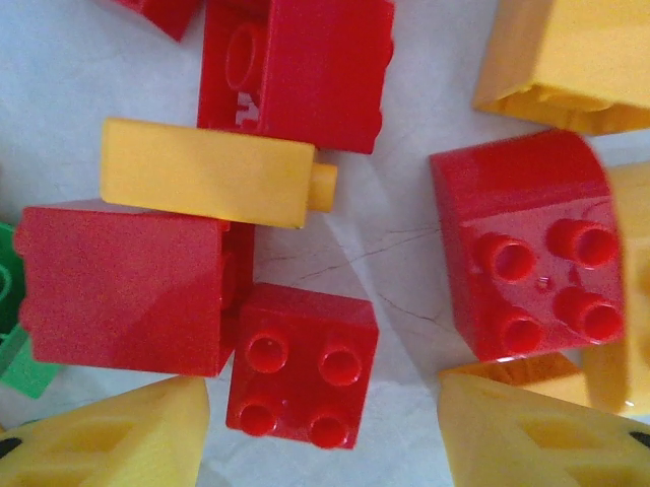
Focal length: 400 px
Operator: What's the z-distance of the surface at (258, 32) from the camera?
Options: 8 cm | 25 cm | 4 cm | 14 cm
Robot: 8 cm
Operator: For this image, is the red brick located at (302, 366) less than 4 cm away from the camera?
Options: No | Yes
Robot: No
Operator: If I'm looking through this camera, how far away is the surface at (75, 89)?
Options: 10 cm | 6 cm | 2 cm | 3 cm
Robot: 10 cm
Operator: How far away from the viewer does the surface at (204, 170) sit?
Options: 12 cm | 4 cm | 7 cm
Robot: 7 cm
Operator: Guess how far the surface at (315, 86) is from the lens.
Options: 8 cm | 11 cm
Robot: 8 cm
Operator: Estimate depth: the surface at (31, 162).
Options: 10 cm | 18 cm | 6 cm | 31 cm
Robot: 10 cm
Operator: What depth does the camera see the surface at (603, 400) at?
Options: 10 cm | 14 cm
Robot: 10 cm
